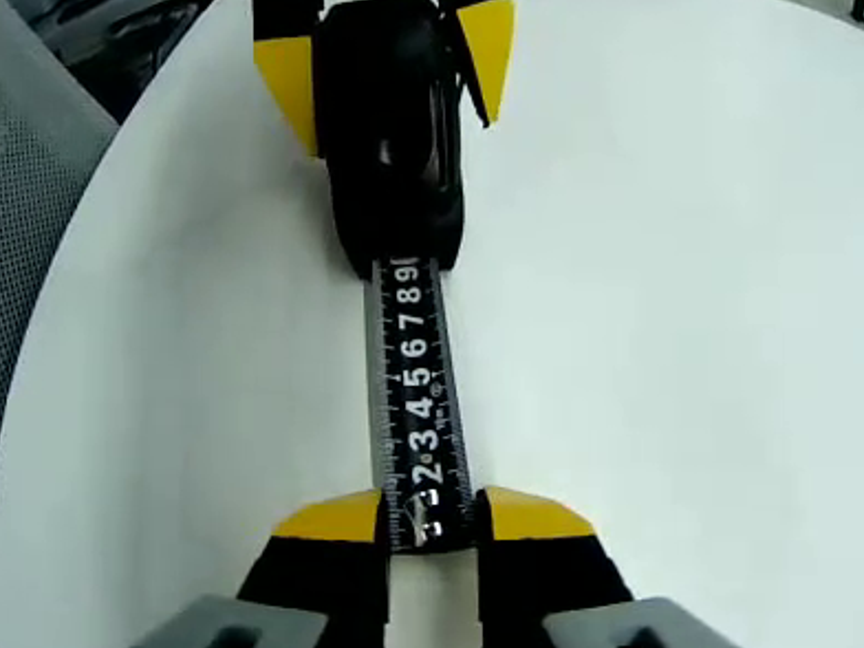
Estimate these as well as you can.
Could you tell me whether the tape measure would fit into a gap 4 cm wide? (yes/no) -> Yes
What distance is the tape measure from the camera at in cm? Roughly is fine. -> 12
